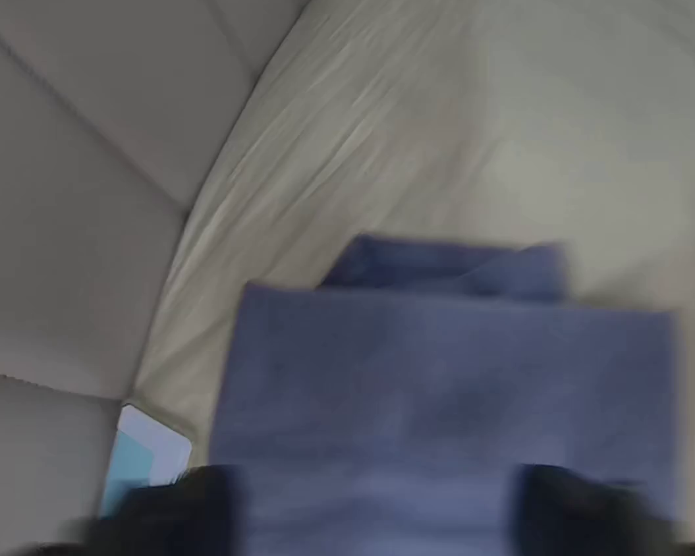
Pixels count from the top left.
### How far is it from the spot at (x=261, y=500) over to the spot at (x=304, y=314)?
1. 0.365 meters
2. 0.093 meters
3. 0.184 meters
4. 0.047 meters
2

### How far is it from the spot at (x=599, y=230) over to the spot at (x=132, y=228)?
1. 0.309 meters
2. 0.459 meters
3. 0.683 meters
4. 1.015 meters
1

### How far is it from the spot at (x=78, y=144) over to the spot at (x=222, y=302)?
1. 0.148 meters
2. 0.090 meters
1

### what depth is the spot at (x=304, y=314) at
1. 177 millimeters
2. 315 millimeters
1

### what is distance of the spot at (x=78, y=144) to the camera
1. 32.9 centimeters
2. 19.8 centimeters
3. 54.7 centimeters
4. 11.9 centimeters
2

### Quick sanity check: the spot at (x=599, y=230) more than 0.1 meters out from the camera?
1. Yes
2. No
1

